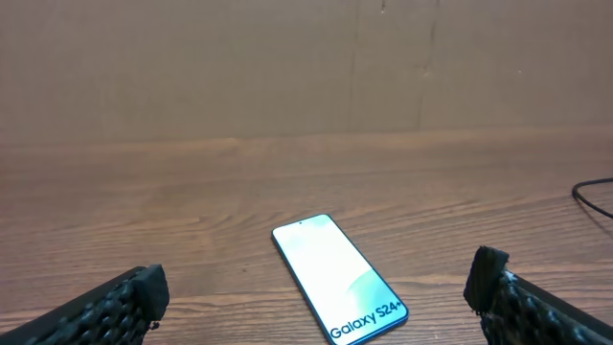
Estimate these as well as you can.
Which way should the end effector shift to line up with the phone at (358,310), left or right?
Right
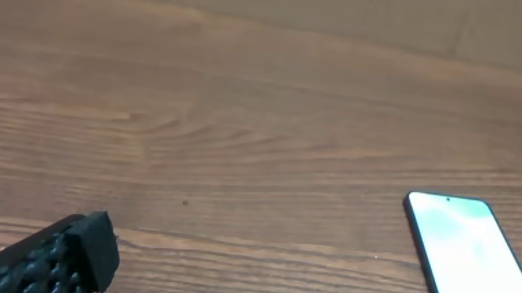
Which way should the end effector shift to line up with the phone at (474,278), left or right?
Right
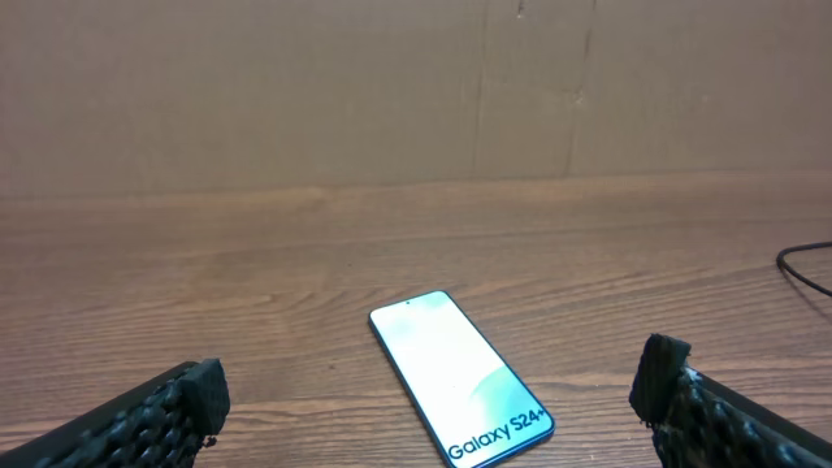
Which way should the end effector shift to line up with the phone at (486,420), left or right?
Right
